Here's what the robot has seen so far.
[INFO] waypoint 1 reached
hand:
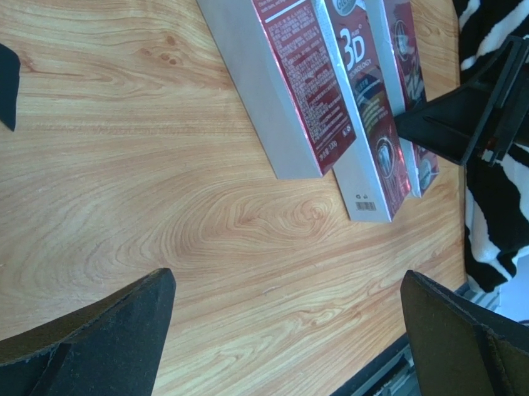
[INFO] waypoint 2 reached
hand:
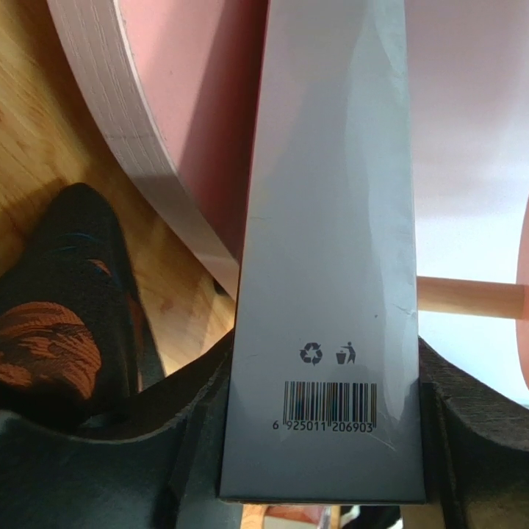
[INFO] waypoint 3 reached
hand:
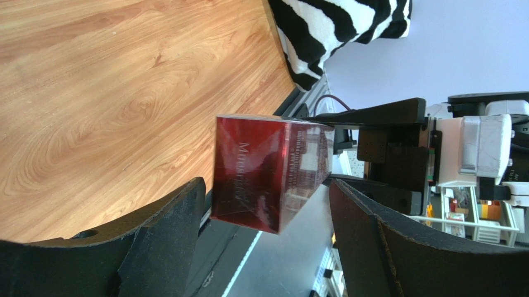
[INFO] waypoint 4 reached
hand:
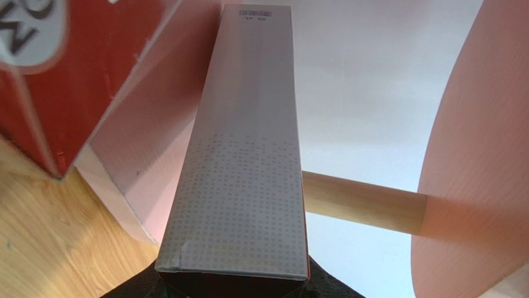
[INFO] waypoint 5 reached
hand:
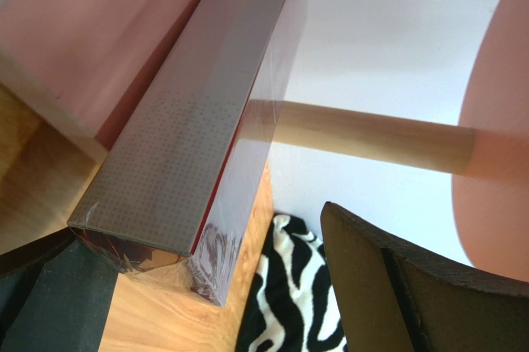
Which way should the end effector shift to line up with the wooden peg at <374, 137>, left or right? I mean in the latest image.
Right, as far as I can tell.
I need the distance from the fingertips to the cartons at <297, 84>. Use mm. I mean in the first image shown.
About 146 millimeters straight-line.
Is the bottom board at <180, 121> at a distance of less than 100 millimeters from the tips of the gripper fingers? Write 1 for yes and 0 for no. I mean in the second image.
1
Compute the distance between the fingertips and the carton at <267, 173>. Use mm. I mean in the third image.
Roughly 28 millimeters.
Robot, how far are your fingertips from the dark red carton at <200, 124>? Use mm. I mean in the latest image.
About 49 millimeters straight-line.
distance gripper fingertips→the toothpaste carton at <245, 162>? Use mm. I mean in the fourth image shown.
Around 40 millimeters, I'd say.
